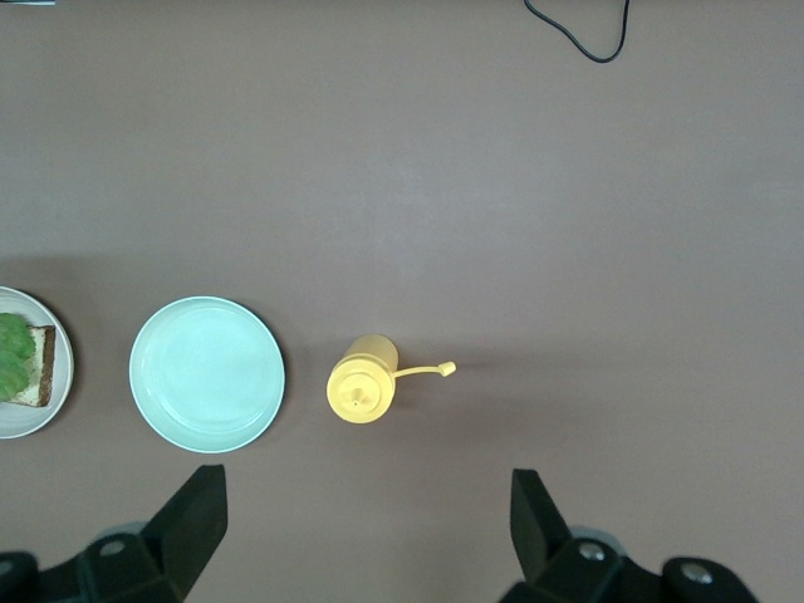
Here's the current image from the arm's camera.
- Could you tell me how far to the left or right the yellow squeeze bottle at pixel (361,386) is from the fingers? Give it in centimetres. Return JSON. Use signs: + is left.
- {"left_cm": 2.6}
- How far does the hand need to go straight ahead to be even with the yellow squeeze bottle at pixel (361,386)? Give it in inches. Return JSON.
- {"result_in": 10.7}
